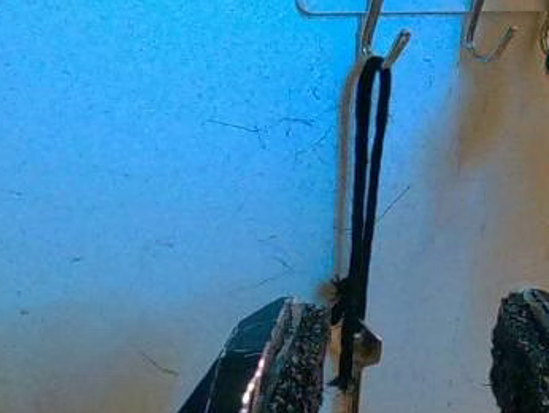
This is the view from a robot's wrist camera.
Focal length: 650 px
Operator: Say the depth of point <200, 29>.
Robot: roughly 16.3 centimeters
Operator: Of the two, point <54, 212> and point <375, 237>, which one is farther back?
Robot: point <375, 237>
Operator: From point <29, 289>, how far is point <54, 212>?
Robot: roughly 2.1 centimeters
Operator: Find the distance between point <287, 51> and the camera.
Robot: roughly 17.8 centimeters
